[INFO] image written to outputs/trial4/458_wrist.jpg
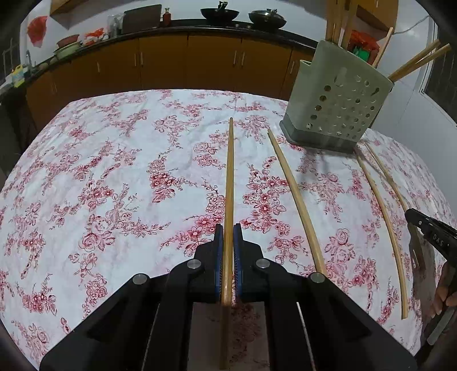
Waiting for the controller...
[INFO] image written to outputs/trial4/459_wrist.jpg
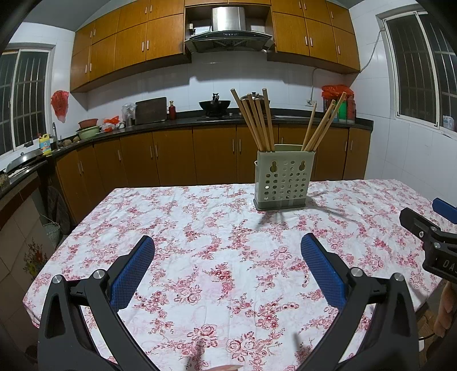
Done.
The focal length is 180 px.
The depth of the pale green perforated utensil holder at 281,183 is thirty-eight centimetres.
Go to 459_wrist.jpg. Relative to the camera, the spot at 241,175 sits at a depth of one hundred sixty-four centimetres.
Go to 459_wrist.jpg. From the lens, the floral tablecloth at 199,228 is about thirty-five centimetres away.
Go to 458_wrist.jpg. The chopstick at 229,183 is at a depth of sixteen centimetres.
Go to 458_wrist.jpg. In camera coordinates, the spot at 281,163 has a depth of nineteen centimetres.
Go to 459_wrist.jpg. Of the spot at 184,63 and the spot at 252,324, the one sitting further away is the spot at 184,63.
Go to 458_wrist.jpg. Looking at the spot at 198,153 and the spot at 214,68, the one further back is the spot at 214,68.
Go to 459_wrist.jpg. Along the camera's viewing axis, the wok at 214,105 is one hundred fifty-three centimetres out.
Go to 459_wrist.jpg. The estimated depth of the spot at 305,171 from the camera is thirty-eight centimetres.
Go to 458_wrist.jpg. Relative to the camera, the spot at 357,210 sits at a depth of sixteen centimetres.
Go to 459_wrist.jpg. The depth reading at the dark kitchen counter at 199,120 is one hundred fifty-three centimetres.
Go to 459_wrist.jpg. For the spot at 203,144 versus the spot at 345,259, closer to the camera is the spot at 345,259.
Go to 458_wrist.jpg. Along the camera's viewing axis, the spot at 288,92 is one hundred twenty-four centimetres out.
